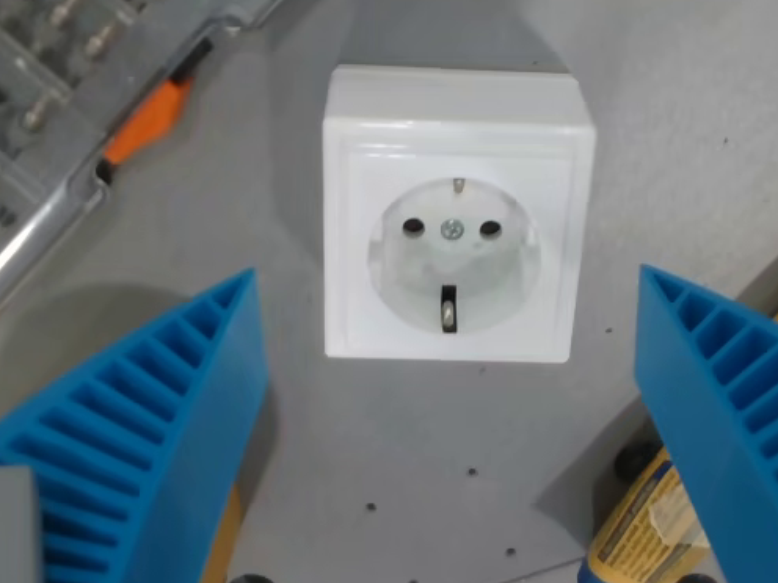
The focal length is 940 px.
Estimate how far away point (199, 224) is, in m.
0.266
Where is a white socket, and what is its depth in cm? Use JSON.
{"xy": [457, 171], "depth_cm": 21.0}
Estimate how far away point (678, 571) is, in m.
0.293
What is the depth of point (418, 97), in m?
0.225
